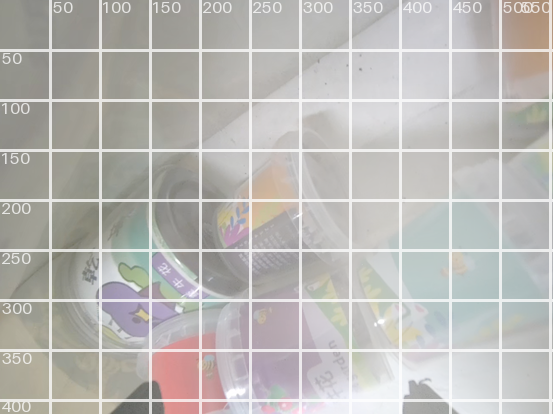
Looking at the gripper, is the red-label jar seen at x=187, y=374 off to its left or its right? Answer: left
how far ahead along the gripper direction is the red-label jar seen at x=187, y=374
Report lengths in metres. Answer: 0.026 m
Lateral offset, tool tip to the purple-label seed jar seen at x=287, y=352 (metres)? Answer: 0.003 m to the right
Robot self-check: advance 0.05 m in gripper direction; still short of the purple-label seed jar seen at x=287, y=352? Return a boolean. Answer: false
